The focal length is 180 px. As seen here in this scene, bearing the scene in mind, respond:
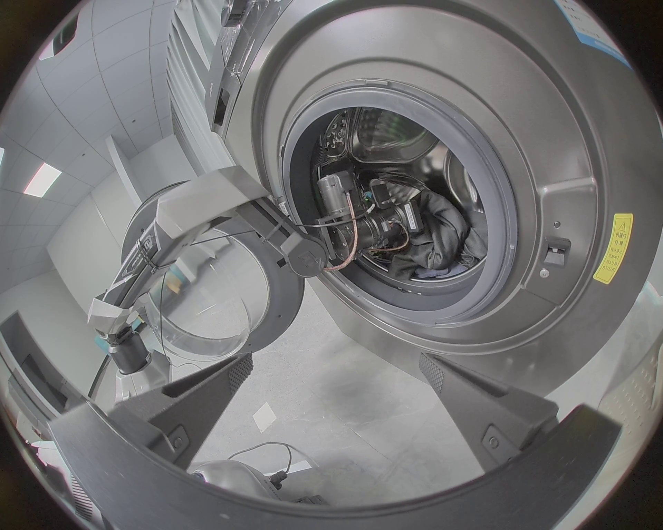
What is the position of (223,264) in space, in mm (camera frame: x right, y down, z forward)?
(-224, -1, 338)

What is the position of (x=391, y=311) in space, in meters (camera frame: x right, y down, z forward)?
(0.105, 0.081, 0.301)

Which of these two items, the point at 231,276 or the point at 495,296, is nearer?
the point at 495,296

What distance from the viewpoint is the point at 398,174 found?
41.1cm

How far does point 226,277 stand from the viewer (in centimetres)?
35.1

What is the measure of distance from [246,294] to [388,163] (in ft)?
1.552

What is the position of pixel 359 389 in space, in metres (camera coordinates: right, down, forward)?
(0.088, 0.389, 0.484)

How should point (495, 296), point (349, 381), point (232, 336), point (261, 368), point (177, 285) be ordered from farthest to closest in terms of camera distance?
point (261, 368)
point (349, 381)
point (232, 336)
point (177, 285)
point (495, 296)

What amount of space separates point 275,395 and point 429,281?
26.48 inches

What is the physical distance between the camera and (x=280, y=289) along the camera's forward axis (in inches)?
15.36

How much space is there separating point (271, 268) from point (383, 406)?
0.482m

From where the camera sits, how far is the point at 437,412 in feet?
1.097

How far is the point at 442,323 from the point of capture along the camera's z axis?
21.4 cm

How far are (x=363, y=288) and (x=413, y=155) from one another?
0.320 meters

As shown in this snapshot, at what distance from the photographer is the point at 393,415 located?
14.97 inches

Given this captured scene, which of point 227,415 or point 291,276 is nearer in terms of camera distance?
point 291,276

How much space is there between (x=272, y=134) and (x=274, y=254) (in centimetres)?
22.3

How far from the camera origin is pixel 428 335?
0.258 m

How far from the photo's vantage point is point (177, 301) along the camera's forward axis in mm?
333

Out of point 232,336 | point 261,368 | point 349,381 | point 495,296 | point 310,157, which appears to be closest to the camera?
point 495,296

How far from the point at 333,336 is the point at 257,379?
1.302 ft

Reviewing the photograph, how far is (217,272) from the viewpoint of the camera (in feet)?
1.121

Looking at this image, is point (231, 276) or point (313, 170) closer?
point (313, 170)
